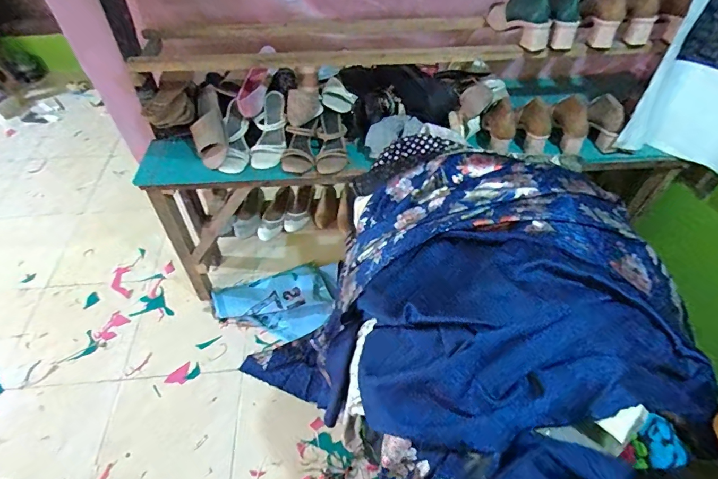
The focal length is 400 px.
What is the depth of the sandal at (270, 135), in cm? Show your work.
Edge pixels: (268, 91), (268, 169)
True span ≈ 21.4 cm
Span in the image = 169 − 91 = 78 px
Distance from the camera = focal length × true span ÷ span in the image = 400 × 21.4 ÷ 78 = 109.7 cm
